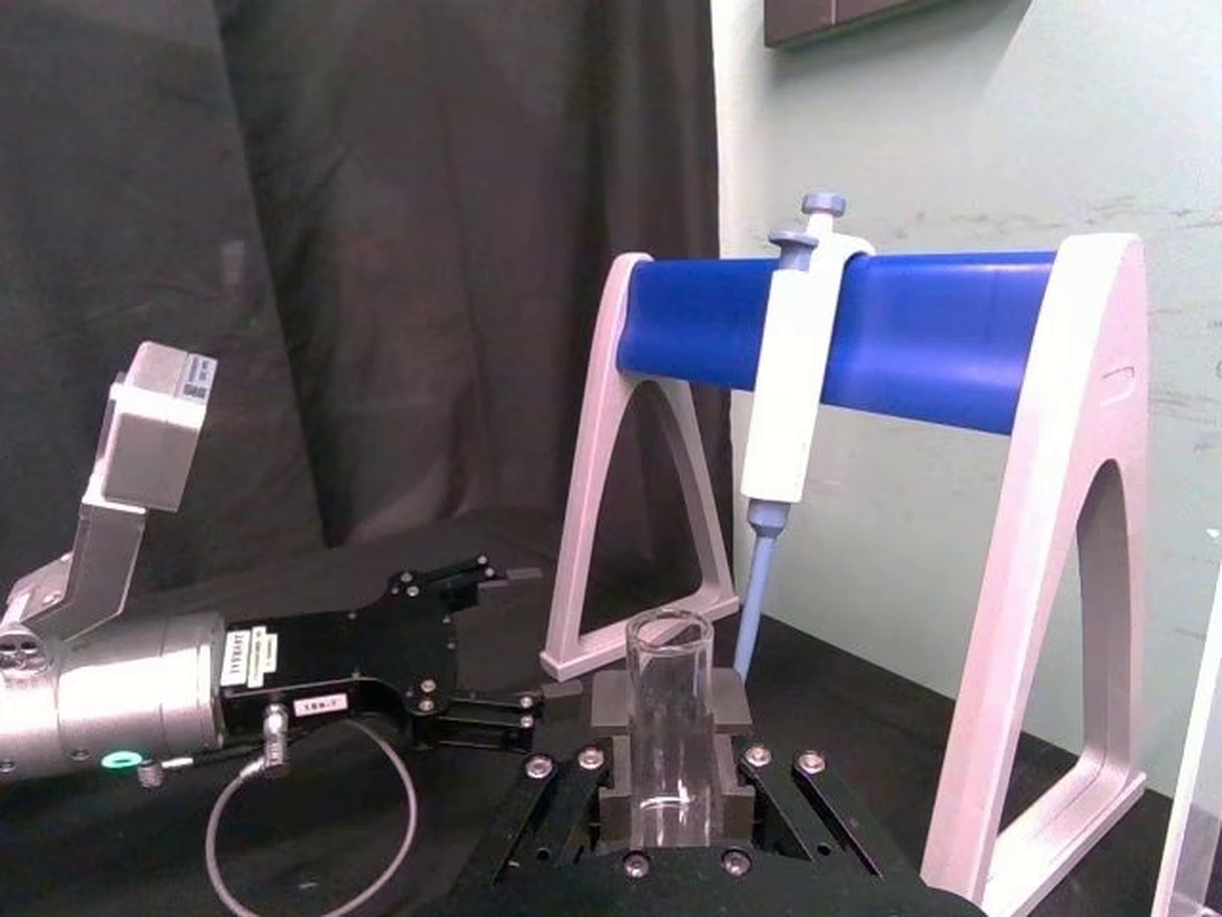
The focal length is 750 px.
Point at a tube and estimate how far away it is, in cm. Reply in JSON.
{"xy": [669, 669], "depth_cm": 14.2}
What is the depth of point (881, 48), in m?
0.703
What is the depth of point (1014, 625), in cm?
26.6
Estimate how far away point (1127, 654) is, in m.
0.329
